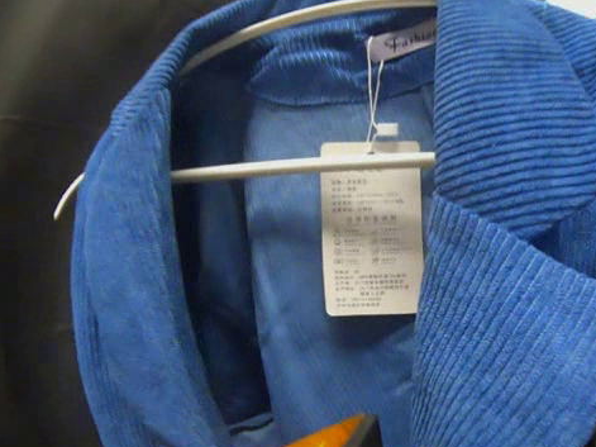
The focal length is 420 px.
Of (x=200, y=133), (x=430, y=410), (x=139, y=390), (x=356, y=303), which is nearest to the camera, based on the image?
(x=430, y=410)

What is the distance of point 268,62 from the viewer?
0.23 metres

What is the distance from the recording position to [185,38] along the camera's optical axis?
0.633ft

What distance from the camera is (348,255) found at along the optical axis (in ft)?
0.68

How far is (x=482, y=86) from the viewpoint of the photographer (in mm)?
124

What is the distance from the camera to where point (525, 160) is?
11.4 cm

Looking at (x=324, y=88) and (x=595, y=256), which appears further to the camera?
(x=324, y=88)

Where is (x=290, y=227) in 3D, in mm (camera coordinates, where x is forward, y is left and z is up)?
(224, 4, -2)

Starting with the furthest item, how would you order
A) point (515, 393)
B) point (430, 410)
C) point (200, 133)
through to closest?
point (200, 133) > point (430, 410) > point (515, 393)

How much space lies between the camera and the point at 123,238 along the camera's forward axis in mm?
167

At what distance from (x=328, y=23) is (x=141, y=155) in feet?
0.45

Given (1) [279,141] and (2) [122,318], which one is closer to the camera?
(2) [122,318]

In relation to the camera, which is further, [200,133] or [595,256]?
[200,133]

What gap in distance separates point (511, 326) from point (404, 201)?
4.23 inches

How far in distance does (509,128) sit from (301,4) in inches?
6.73

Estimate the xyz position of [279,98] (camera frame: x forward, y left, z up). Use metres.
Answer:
(0.228, 0.016, 0.080)

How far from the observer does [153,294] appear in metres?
0.16

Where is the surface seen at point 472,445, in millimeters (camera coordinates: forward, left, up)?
(98, -46, -77)

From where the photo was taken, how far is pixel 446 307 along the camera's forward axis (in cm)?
12.2

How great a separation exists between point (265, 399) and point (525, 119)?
255 millimetres

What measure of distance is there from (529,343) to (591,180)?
0.219ft

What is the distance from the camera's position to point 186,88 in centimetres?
22.7
